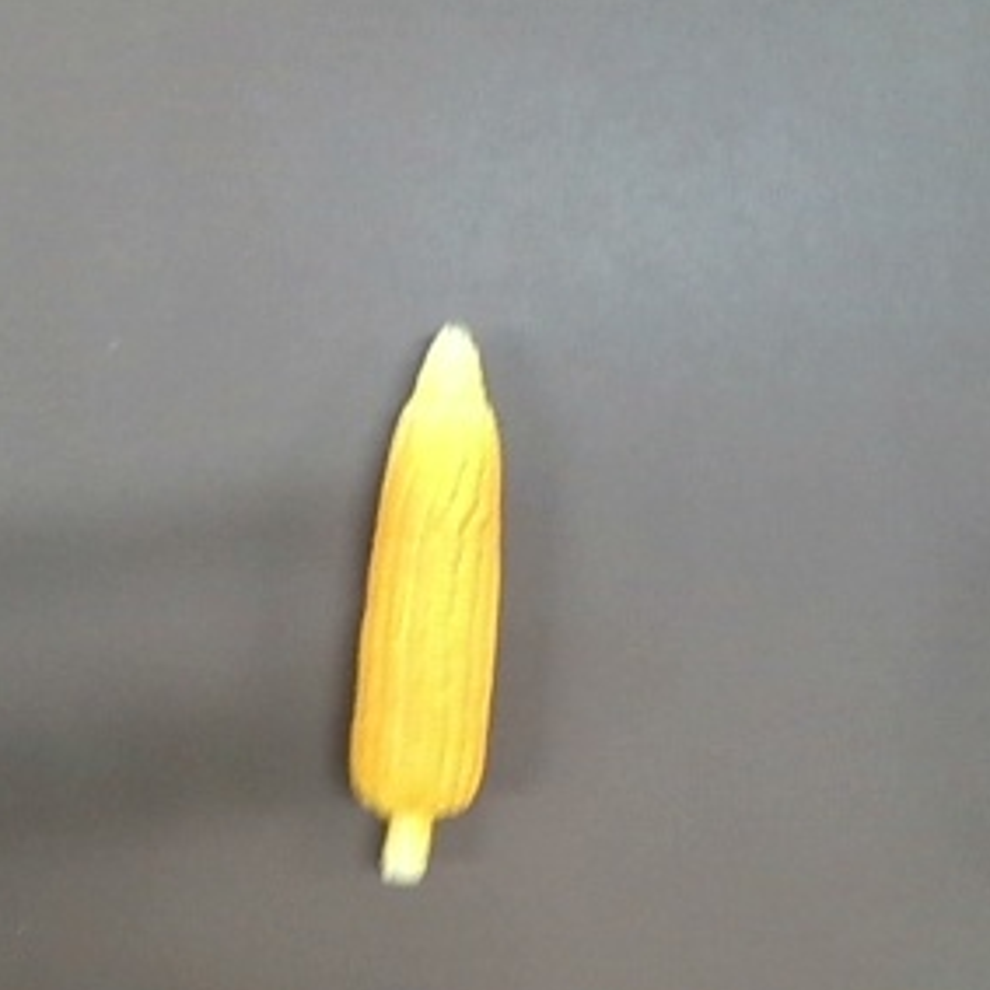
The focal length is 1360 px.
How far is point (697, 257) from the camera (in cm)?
50.2
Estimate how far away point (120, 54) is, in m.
0.503
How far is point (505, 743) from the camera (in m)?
0.533
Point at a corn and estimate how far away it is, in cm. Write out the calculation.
Position in the image: (435, 554)
Edge pixels: (406, 884), (458, 327)
Size in pixels = sqrt((458 - 406)^2 + (884 - 327)^2) = 559 px
Physical size ≈ 21.2 cm
Depth = focal length * physical size / size in pixels = 1360 * 21.2 / 559 = 51.6 cm
